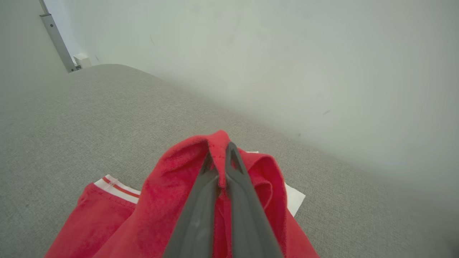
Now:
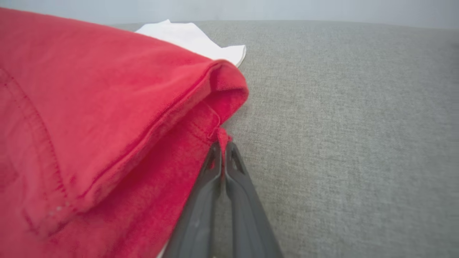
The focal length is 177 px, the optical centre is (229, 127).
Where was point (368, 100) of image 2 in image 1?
out of view
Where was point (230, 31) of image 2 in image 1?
[292, 163]
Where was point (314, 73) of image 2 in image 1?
[346, 236]
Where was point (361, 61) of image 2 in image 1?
[380, 233]
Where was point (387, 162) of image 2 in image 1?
out of view
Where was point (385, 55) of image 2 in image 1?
[397, 231]
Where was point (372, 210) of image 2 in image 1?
out of view
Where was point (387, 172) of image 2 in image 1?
out of view
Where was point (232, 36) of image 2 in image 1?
[294, 171]
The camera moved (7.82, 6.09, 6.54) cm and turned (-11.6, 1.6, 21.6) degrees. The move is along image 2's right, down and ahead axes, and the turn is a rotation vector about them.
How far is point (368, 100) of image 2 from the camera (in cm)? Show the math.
Same point in image 1: out of view, so can't triangulate
Depth ≈ 10.7 cm
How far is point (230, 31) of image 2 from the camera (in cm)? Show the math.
Same point in image 1: (292, 163)
Lens distortion: small
Without the rotation = (292, 163) rotated by (11.6, -1.6, -21.6) degrees = (288, 103)
Shift in y = 103 − 31 = 72 px
Pixels from centre = 103 − 127 = -24 px
Depth = (focal length × move down − pixels from centre × move ahead) / shift = (177 × 6.09 − (-24) × 6.54) / 72 = (1077.93 − (-156.96)) / 72 = 1234.89 / 72 = 17.2 cm
